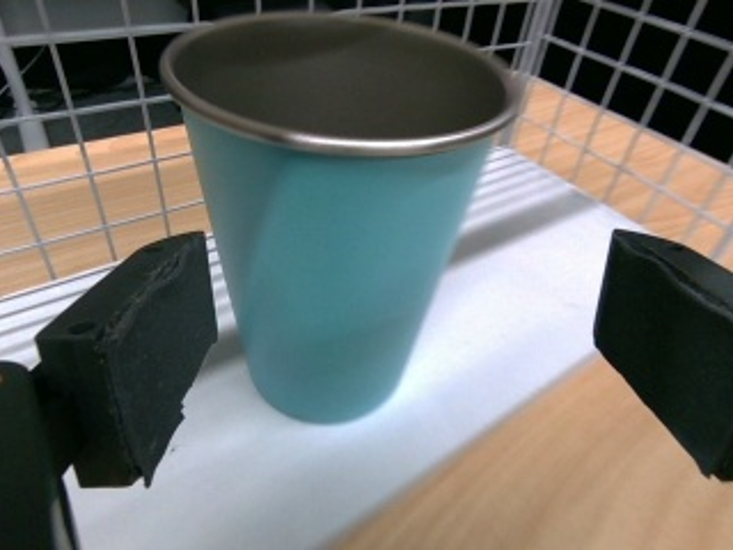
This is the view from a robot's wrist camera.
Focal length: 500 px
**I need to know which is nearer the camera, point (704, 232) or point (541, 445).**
point (541, 445)

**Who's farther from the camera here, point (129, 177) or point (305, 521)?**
point (129, 177)

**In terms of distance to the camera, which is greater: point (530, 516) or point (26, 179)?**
point (26, 179)

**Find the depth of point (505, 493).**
17.9 centimeters

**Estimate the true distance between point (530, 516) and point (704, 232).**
25.8 centimeters

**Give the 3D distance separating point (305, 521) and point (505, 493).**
7.2 centimeters

